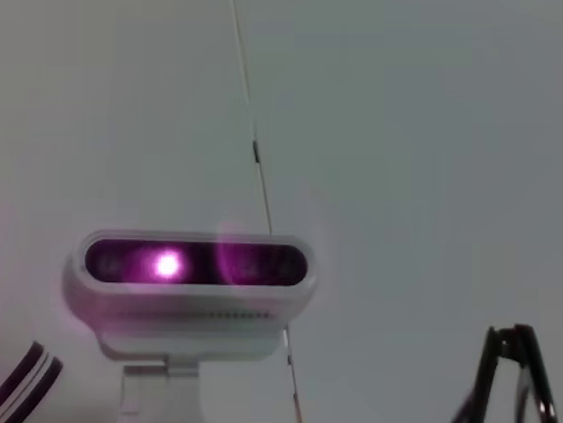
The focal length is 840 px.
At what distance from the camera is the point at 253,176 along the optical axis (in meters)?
0.782

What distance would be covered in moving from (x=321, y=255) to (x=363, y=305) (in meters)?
0.066

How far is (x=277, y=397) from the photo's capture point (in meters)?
0.807

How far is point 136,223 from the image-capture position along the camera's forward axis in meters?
0.765

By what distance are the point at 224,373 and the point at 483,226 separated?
289mm

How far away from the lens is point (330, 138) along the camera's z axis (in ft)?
2.591

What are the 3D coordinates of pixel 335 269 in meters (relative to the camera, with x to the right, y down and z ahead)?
(0.052, 0.055, 0.804)

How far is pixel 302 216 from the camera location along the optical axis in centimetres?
79.3

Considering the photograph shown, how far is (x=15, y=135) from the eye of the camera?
74.5cm

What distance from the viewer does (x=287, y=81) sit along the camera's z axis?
2.551 feet

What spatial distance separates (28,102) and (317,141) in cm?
25.9

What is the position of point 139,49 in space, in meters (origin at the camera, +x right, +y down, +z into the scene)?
(-0.125, -0.143, 0.753)

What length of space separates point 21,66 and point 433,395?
1.620 feet

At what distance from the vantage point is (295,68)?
2.551 ft

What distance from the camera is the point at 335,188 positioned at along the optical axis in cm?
79.6

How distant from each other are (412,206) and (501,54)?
16.8 cm

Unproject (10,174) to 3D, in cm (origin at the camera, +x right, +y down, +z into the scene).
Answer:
(-23.6, -3.2, 74.7)

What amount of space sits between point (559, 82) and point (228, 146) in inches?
12.90
